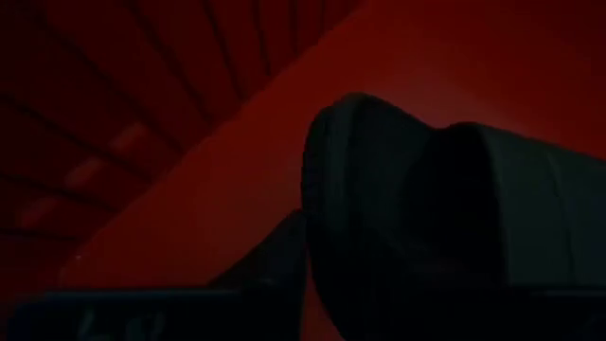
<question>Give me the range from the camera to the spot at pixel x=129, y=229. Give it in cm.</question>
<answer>The spot at pixel x=129, y=229 appears at a camera distance of 24.2 cm.</answer>
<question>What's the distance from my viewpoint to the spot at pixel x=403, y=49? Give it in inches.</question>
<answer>The depth of the spot at pixel x=403, y=49 is 11.1 in.</answer>
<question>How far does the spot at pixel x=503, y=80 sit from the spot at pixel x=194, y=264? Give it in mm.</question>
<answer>The spot at pixel x=194, y=264 and the spot at pixel x=503, y=80 sit about 305 mm from each other.</answer>
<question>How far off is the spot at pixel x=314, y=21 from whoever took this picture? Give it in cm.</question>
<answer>The distance between the lens and the spot at pixel x=314, y=21 is 25.1 cm.</answer>
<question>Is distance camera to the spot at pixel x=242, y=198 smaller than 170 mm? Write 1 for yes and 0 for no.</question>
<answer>0</answer>
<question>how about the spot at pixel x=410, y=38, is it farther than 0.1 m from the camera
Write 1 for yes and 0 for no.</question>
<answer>1</answer>
